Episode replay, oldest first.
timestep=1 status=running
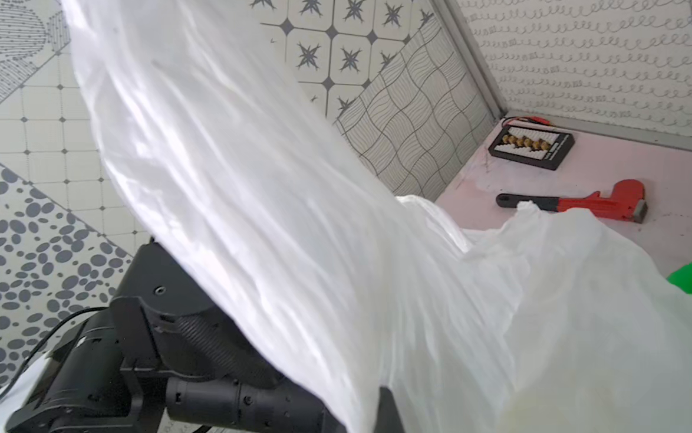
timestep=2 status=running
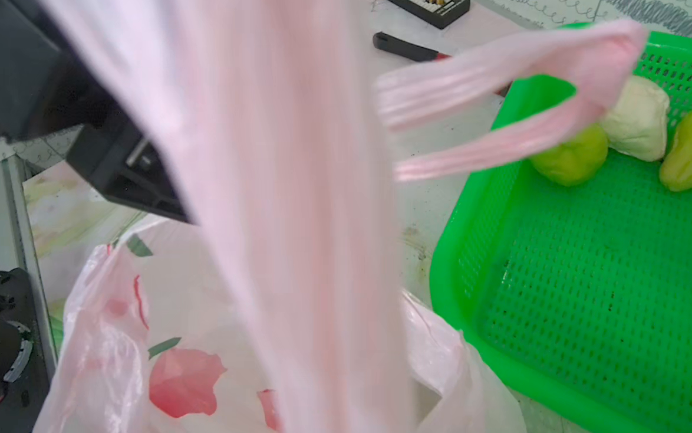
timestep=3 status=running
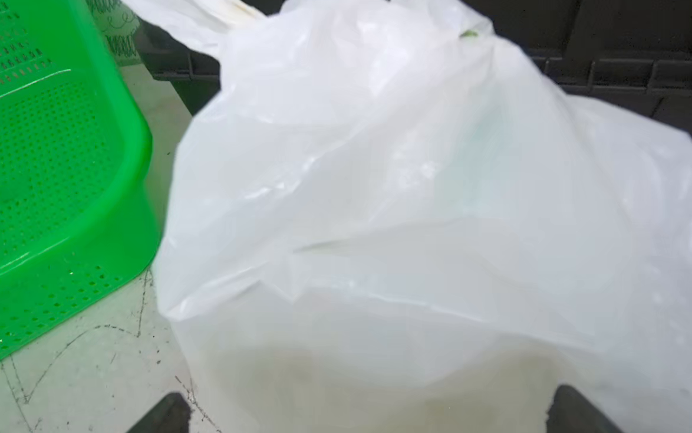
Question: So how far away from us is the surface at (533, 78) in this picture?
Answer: around 103 millimeters

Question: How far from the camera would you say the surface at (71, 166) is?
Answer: around 380 millimeters

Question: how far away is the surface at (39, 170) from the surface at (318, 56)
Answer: around 385 millimeters

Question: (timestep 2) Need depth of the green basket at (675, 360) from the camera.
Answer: around 319 millimeters

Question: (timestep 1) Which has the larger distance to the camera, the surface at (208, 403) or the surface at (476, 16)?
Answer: the surface at (476, 16)

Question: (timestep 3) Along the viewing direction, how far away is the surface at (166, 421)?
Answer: around 91 millimeters

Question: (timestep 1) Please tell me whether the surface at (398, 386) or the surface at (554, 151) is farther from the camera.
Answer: the surface at (554, 151)

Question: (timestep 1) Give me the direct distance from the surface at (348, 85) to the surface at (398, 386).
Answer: around 650 millimeters

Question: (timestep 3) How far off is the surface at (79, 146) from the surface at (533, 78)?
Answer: around 426 millimeters

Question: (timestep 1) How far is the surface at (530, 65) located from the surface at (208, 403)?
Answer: around 717 millimeters

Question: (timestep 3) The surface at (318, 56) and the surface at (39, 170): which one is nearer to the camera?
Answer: the surface at (318, 56)

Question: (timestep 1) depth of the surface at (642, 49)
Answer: around 514 millimeters

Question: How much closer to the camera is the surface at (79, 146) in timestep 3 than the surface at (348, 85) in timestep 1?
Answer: 311 millimeters

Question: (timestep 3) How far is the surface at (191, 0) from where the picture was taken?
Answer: around 126 millimeters

